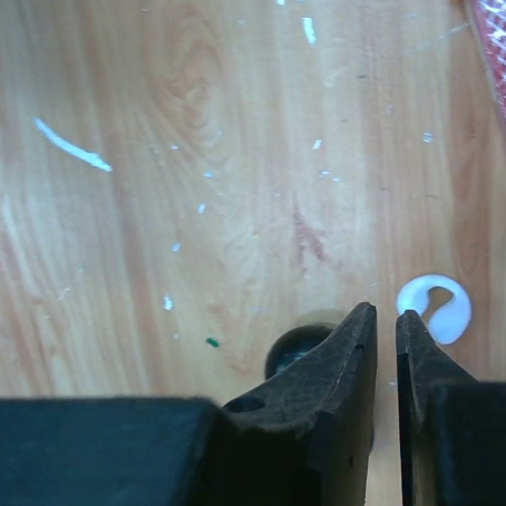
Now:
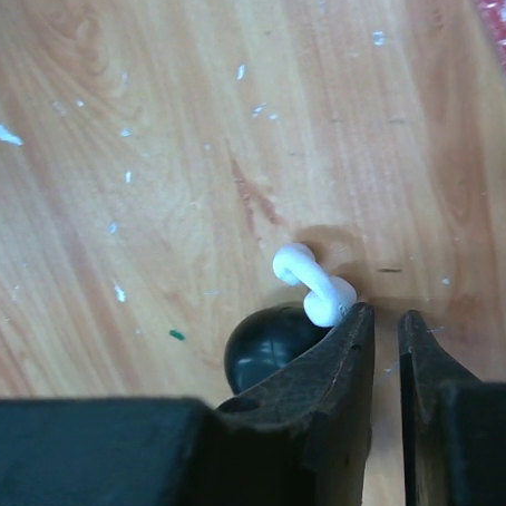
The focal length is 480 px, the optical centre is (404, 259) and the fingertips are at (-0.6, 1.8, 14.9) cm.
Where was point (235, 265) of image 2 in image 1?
[279, 288]
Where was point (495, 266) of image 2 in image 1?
[488, 308]
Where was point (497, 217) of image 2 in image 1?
[494, 273]
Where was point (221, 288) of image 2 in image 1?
[262, 306]
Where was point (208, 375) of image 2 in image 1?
[234, 379]
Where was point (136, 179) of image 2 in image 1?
[208, 211]
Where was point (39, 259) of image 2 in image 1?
[97, 266]
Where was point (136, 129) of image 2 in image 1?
[218, 173]
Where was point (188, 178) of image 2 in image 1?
[254, 216]
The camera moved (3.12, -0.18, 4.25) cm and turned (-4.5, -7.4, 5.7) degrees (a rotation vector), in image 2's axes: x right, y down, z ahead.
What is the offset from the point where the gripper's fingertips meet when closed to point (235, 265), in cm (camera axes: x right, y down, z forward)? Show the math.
In image 1: (279, 288)
Lens distortion: small
Without the rotation = (279, 288) rotated by (4.5, 7.4, -5.7) degrees = (345, 259)
Shift in x = 345 − 235 = 110 px
Pixels from centre = 345 − 404 = -59 px
Depth = (focal length × move right − pixels from centre × move ahead) / shift = (480 × 3.12 − (-59) × 4.25) / 110 = (1497.6 − (-250.75)) / 110 = 1748.35 / 110 = 15.9 cm
Right of the camera = (x − centre x) × depth / focal length = (235 − 404) × 15.9 / 480 = -5.6 cm
Down from the camera = (y − centre y) × depth / focal length = (265 − 259) × 15.9 / 480 = 0.2 cm
From the fingertips = (right, down, depth) − fingertips = (-5.6, 0.2, 15.9) − (-0.6, 1.8, 14.9) = (-5.0, -1.6, 1.0) cm
If I closed now, would that point be between the fingertips? no
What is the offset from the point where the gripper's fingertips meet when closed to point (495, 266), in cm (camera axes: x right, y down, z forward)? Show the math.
In image 1: (488, 308)
Lens distortion: small
Without the rotation = (488, 308) rotated by (4.5, 7.4, -5.7) degrees = (556, 259)
Shift in x = 556 − 495 = 61 px
Pixels from centre = 556 − 404 = 152 px
Depth = (focal length × move right − pixels from centre × move ahead) / shift = (480 × 3.12 − 152 × 4.25) / 61 = (1497.6 − 646) / 61 = 851.6 / 61 = 14.0 cm
Right of the camera = (x − centre x) × depth / focal length = (495 − 404) × 14.0 / 480 = 2.7 cm
Down from the camera = (y − centre y) × depth / focal length = (266 − 259) × 14.0 / 480 = 0.2 cm
From the fingertips = (right, down, depth) − fingertips = (2.7, 0.2, 14.0) − (-0.6, 1.8, 14.9) = (3.3, -1.6, -0.9) cm
If I closed now, would that point be between the fingertips? maybe
